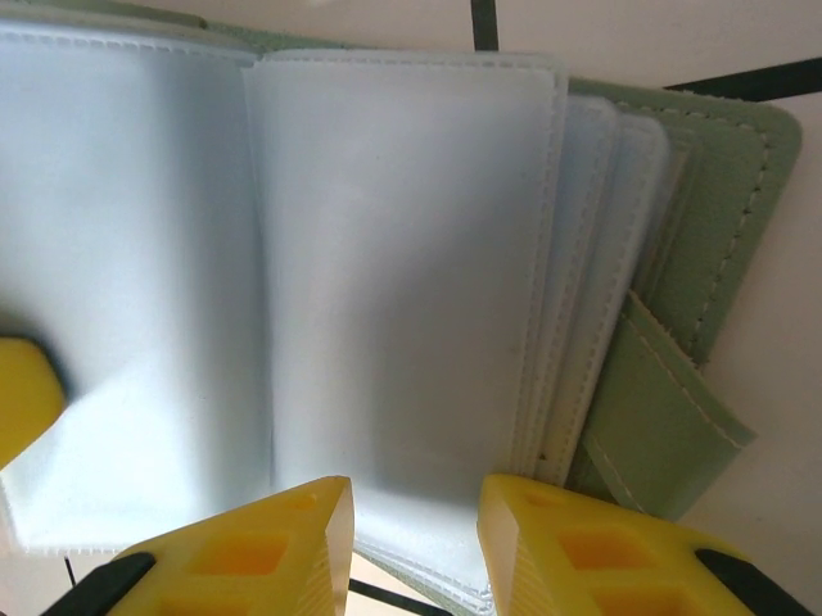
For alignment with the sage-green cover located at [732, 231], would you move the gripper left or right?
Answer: Right
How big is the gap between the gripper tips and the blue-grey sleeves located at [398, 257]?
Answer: Roughly 46 mm
